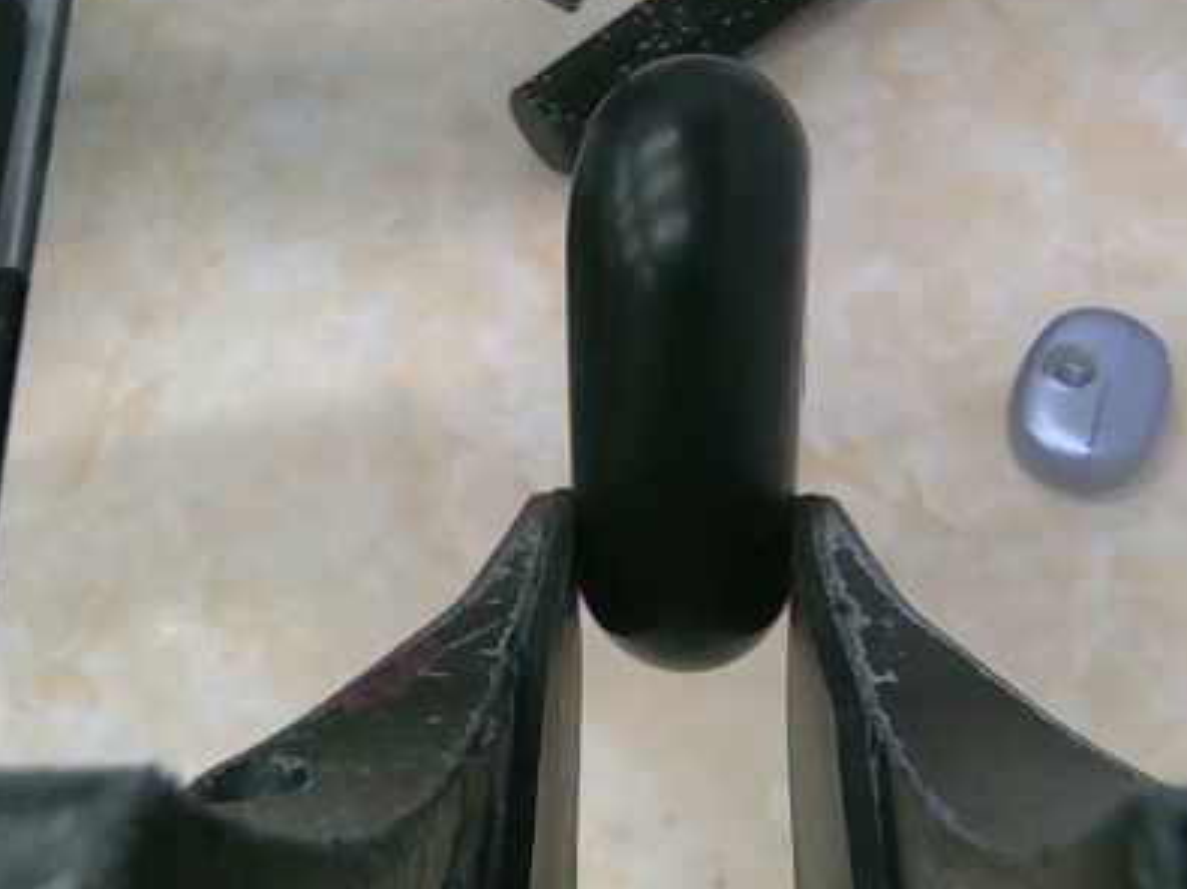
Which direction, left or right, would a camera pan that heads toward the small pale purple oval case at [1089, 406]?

Right.

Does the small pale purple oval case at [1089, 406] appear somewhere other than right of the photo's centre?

No.

